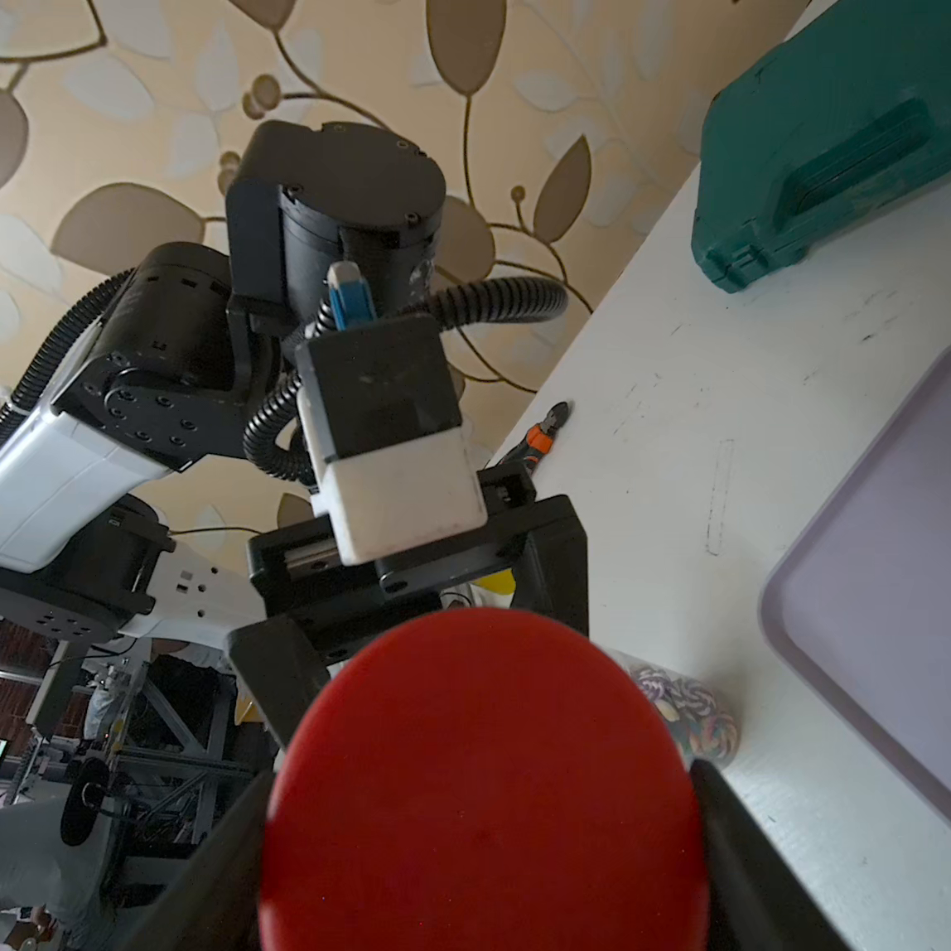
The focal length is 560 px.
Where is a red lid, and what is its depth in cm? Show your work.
Position in the image: (486, 843)
Edges: (270, 801), (695, 801)
Size in pixels = 695 - 270 = 425 px
Physical size ~ 6.6 cm
Depth = focal length * physical size / size in pixels = 560 * 6.6 / 425 = 8.7 cm
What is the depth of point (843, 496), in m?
0.351
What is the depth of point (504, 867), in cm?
8.1
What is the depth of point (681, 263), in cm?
56.5
